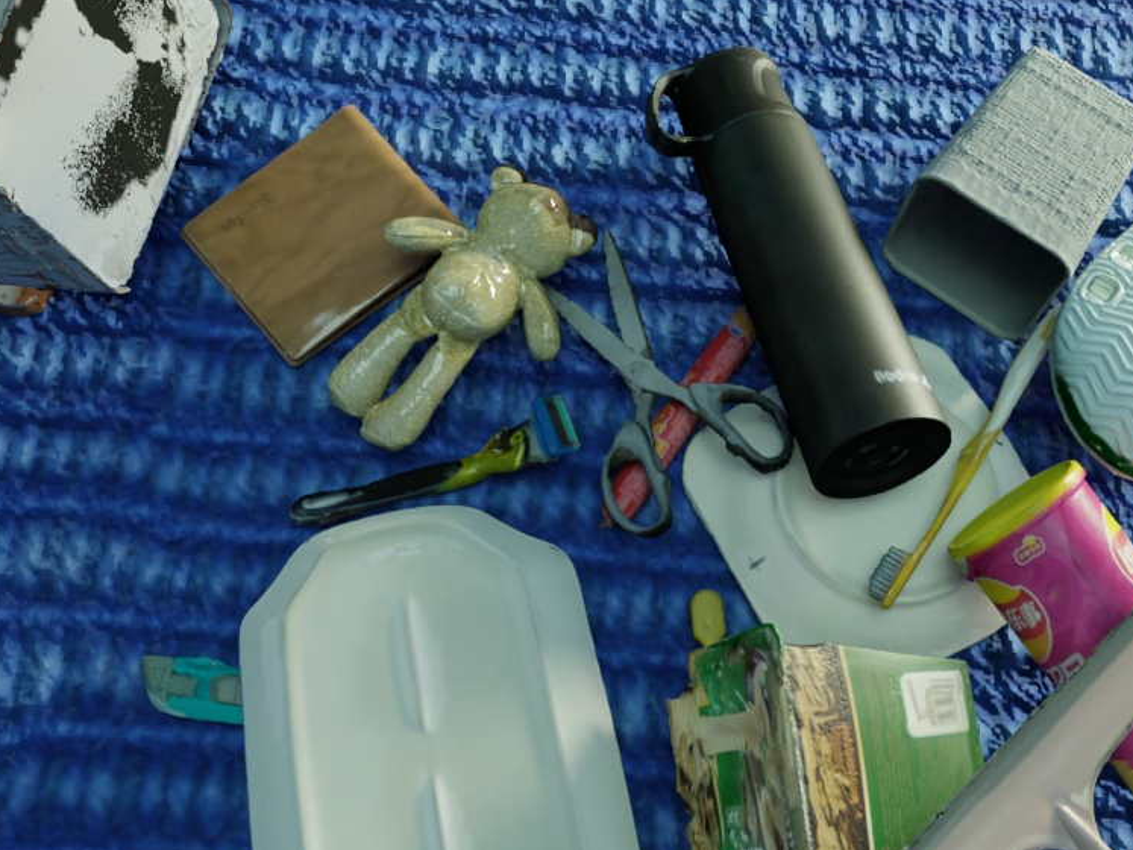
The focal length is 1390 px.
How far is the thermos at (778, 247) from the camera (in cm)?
68.6
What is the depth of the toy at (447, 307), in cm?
69.2
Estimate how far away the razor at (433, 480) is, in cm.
67.8
